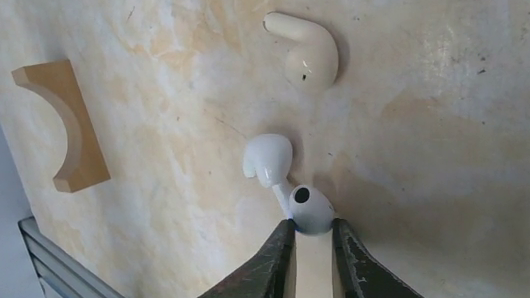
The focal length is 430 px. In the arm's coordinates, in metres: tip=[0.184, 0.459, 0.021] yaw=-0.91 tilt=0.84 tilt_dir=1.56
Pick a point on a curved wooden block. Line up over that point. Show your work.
Curved wooden block: at (46, 79)
Where the gripper would land: (316, 227)
Error right in the image ≈ -0.196 m
Error up in the image ≈ 0.028 m
Image right, in the arm's axes = (cos(yaw), sin(yaw)) = (cos(-0.91), sin(-0.91)) = (0.614, -0.790)
Image up, in the arm's axes = (-sin(yaw), cos(yaw)) = (0.790, 0.614)
Move = error right × image right + error up × image up = -0.196 × (0.614, -0.790) + 0.028 × (0.790, 0.614) = (-0.098, 0.172) m
Target = tip + move = (0.184, 0.459) + (-0.098, 0.172) = (0.086, 0.631) m
Distance to move = √((-0.098)² + 0.172²) = 0.198 m
Already lined up (within 0.02 m)? 0.198 ≥ 0.02, so no
